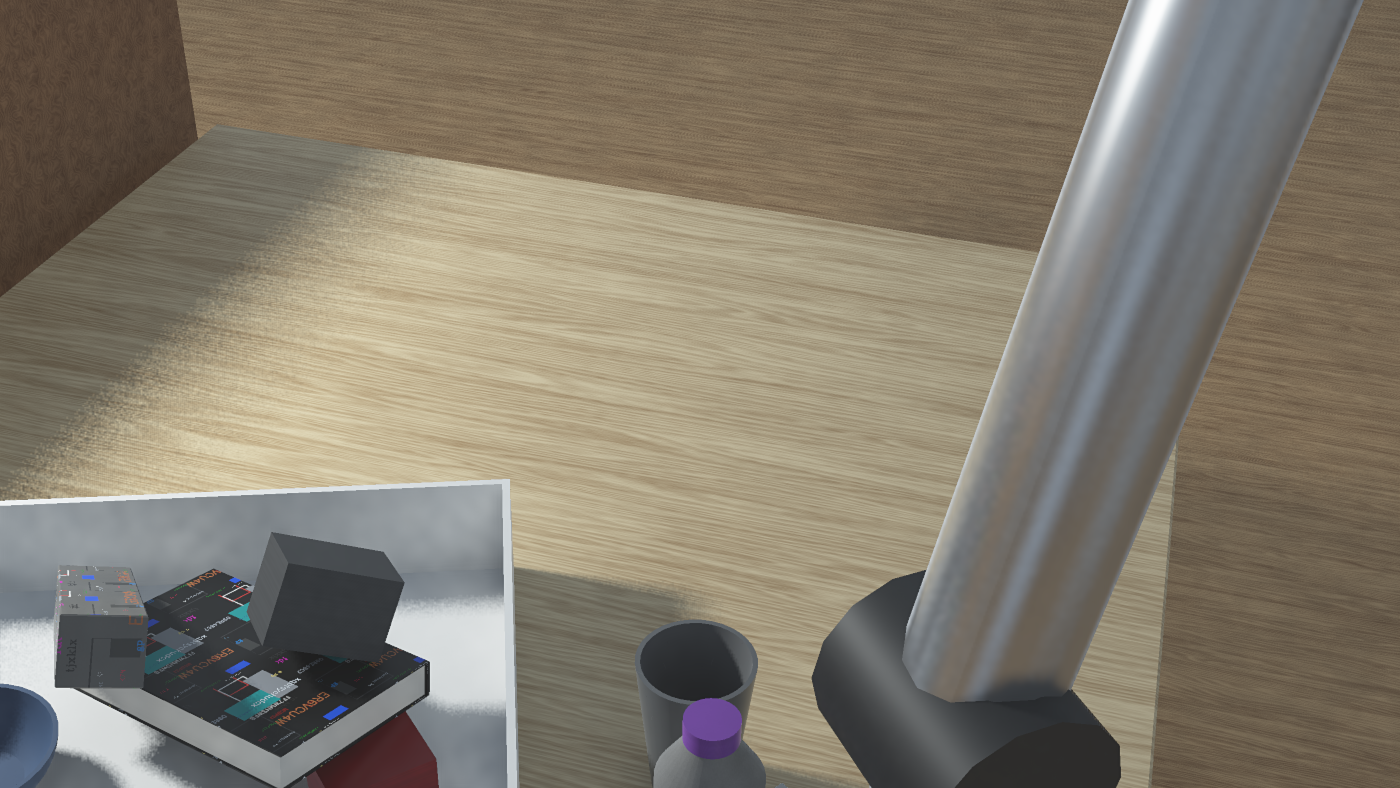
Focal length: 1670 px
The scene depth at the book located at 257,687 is 94.9 centimeters.
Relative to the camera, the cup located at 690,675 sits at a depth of 97.8 centimeters.
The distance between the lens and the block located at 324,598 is 95.5 centimeters.
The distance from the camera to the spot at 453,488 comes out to 109.6 centimeters.
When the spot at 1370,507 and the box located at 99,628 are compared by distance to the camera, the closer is the box located at 99,628.
